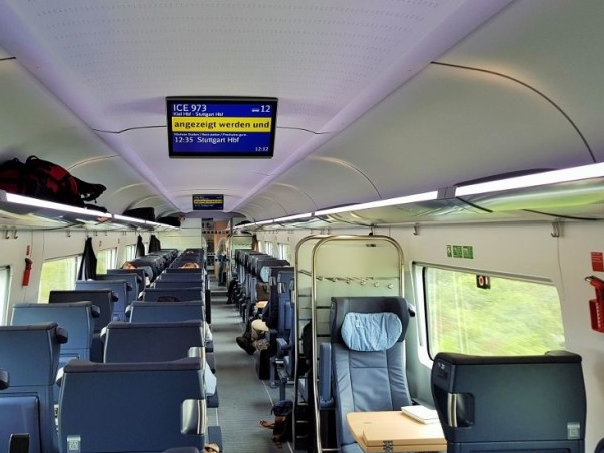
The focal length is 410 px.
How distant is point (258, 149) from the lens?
3.60 meters

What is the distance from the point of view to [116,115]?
3272 millimetres

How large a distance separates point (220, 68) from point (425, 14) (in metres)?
1.16

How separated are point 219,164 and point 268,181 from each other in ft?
5.67

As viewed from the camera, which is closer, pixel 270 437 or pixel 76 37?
pixel 76 37

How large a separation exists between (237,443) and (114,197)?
5.16 m

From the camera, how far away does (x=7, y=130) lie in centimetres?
297

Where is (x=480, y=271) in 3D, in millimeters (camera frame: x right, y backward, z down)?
(1967, -4882, 499)

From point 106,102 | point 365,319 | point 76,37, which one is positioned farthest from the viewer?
point 365,319

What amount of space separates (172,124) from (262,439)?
467 centimetres

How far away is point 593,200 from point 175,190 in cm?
854

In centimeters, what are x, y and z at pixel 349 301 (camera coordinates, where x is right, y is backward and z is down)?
(50, -465, 82)

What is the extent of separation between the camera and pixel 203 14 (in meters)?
1.87

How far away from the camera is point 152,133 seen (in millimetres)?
3968

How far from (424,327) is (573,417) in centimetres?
321

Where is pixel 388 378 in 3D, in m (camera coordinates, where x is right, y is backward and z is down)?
(0.95, -4.81, 1.72)

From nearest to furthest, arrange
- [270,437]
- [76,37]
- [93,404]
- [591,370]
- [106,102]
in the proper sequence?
[76,37] → [93,404] → [106,102] → [591,370] → [270,437]

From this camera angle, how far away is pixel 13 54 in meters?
2.05

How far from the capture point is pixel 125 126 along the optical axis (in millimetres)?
3616

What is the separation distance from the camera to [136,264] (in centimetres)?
1252

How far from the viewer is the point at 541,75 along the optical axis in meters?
2.22

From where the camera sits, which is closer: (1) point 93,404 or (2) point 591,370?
(1) point 93,404

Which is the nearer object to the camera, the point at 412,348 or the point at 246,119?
the point at 246,119
